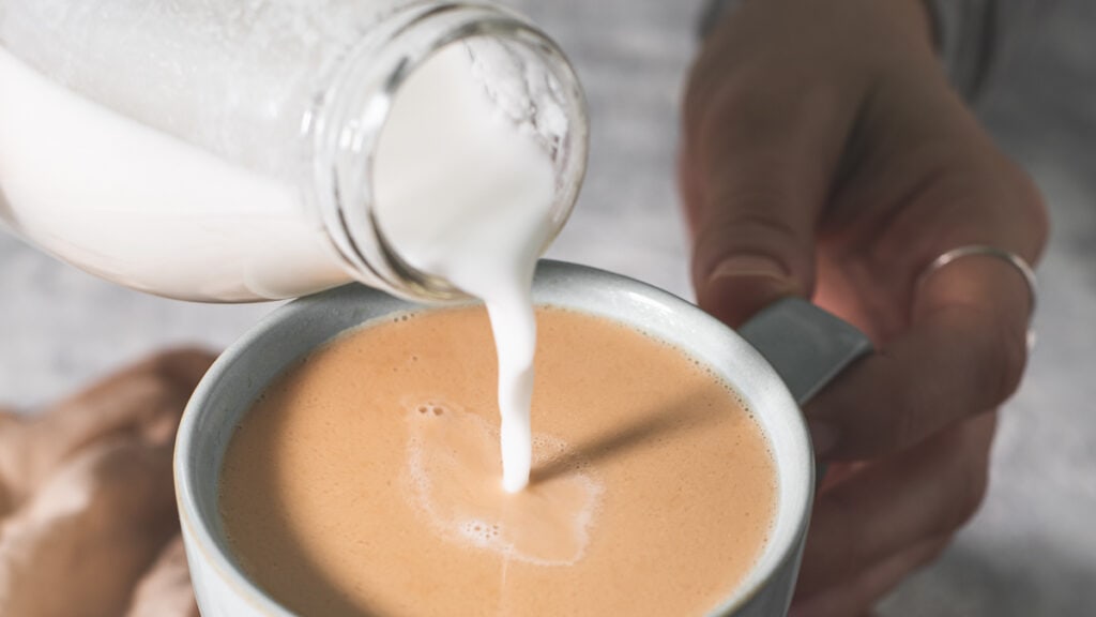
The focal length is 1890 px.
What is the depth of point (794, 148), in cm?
35.6
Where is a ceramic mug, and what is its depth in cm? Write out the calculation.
Position in the image: (739, 360)
Edges: (180, 437), (865, 349)
Size in the image = sqrt((865 - 180)^2 + (437 - 349)^2) = 691 px
True size ≈ 9.9 cm
Distance = focal length * true size / size in the image = 1890 * 9.9 / 691 = 27.1 cm
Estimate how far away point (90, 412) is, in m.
0.403
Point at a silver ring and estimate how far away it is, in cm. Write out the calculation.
Position in the image: (994, 255)
Edges: (947, 252), (1038, 296)
Size in the image = sqrt((1038 - 947)^2 + (296 - 252)^2) = 101 px
True size ≈ 1.9 cm
Distance = focal length * true size / size in the image = 1890 * 1.9 / 101 = 35.6 cm
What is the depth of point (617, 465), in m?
0.264
